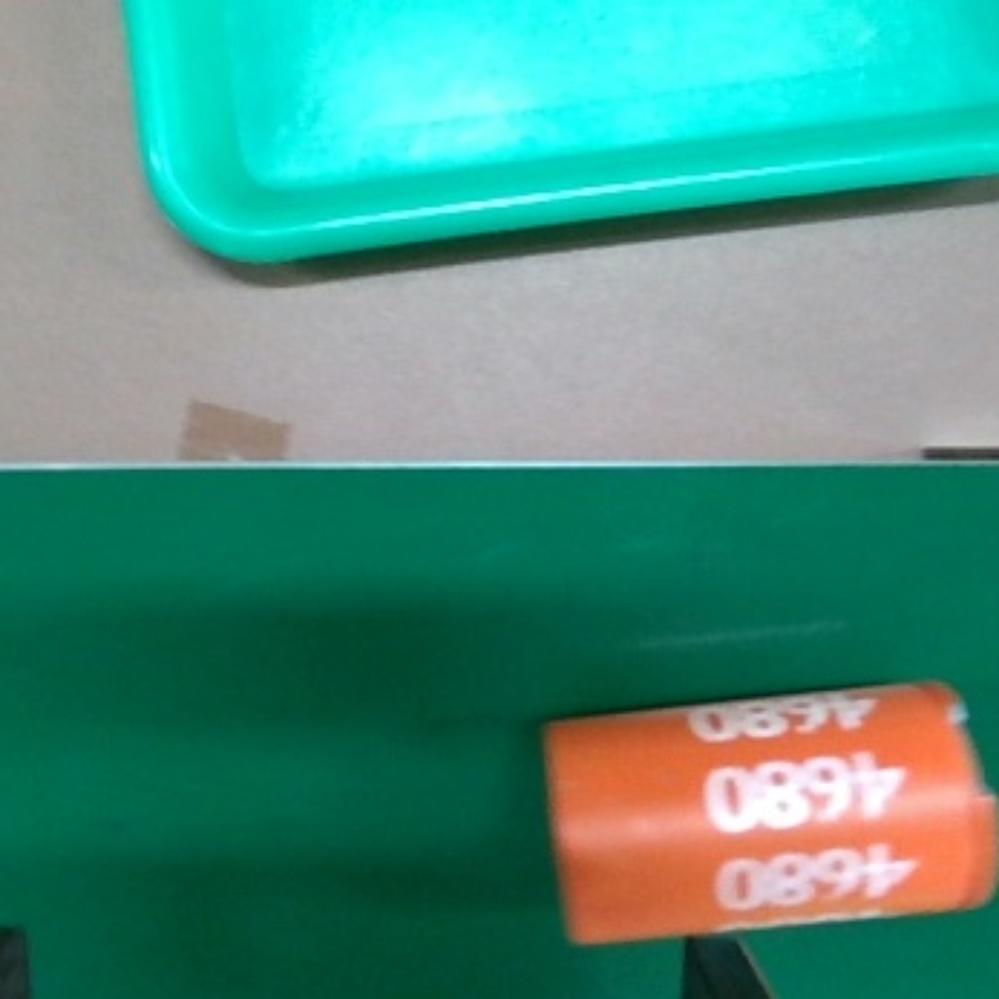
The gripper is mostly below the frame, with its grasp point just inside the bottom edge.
Q: Distance of the green tray at column 410, row 50 from the gripper fingertips (cm)? Just the number.
A: 23.4
Q: How would you describe where the orange cylinder at column 813, row 804 is, relative to the fingers, on all three gripper axes (cm)?
A: right: 8.3, up: 0.7, forward: 4.9
